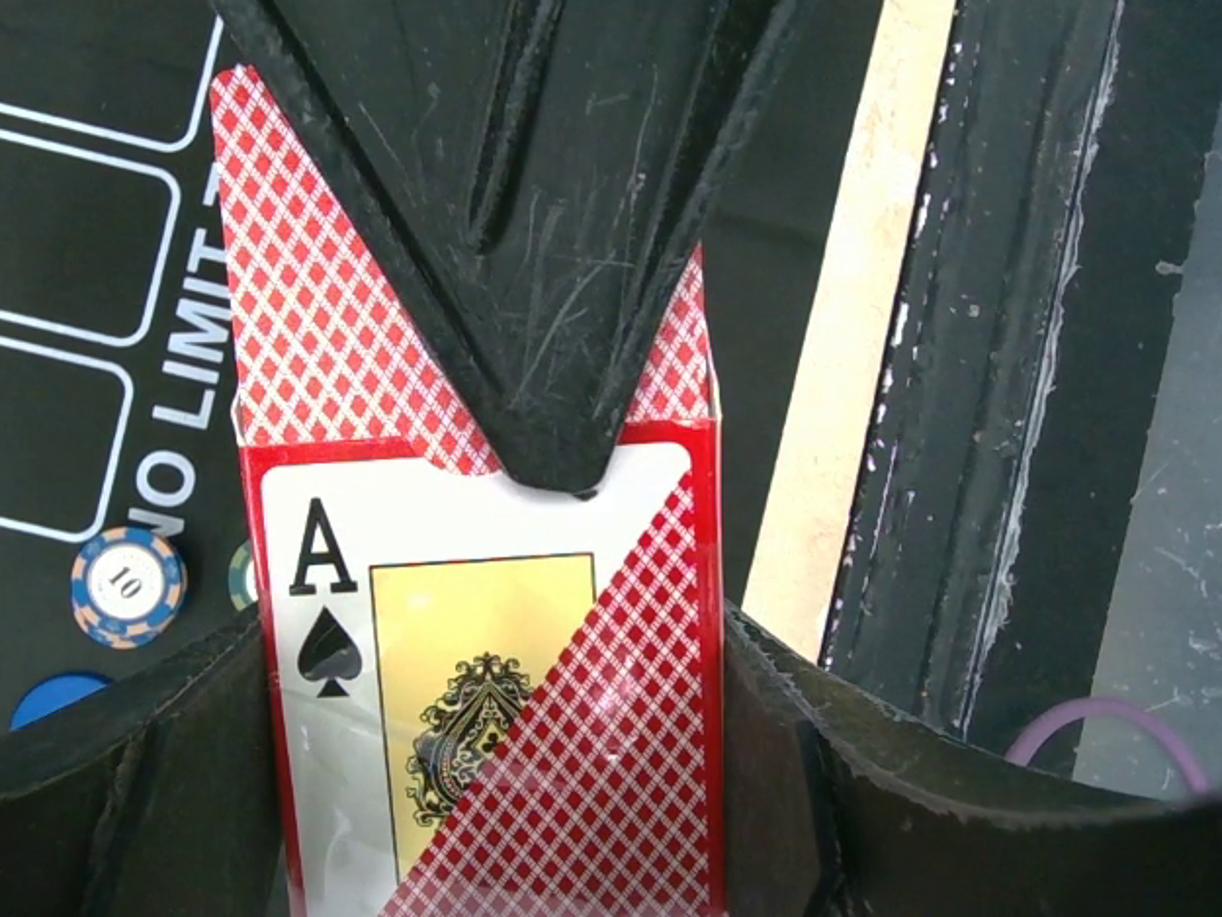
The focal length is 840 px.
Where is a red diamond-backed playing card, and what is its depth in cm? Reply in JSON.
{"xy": [495, 611], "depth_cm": 11.5}
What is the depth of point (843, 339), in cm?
34.0
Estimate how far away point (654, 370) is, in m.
0.112
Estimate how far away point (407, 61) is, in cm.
8.9
